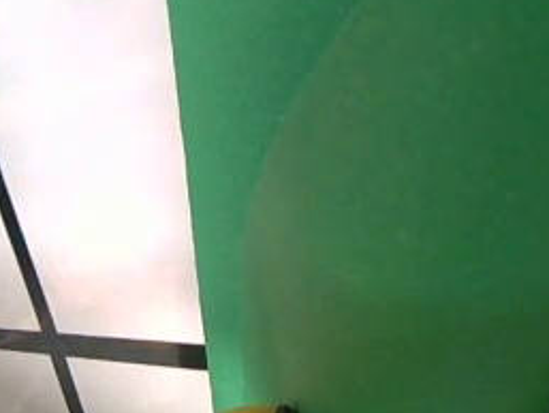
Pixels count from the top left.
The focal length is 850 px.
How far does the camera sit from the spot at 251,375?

The depth of the spot at 251,375 is 96 mm.

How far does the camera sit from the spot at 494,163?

The depth of the spot at 494,163 is 70 mm.

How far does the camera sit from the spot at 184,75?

The depth of the spot at 184,75 is 87 mm.

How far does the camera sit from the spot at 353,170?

The depth of the spot at 353,170 is 77 mm.

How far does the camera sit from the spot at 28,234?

The depth of the spot at 28,234 is 122 mm.

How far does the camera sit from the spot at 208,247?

The depth of the spot at 208,247 is 93 mm.

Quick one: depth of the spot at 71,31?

The spot at 71,31 has a depth from the camera of 101 mm.

